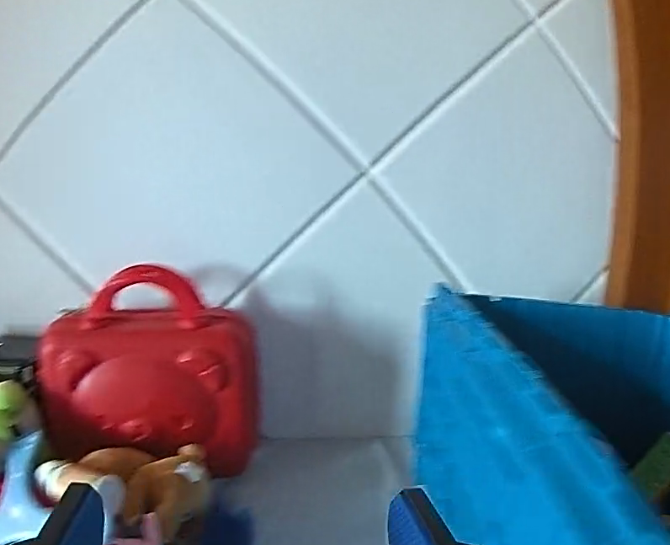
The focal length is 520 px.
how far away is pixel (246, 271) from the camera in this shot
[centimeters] It's 73.2 cm away.
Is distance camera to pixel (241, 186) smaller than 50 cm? No
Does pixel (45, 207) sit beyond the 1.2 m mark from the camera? No
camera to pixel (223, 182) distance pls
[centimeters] I'd estimate 70.3 cm.
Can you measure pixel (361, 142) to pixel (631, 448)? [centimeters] Just about 57.9 cm.
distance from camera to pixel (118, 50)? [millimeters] Approximately 640 mm.
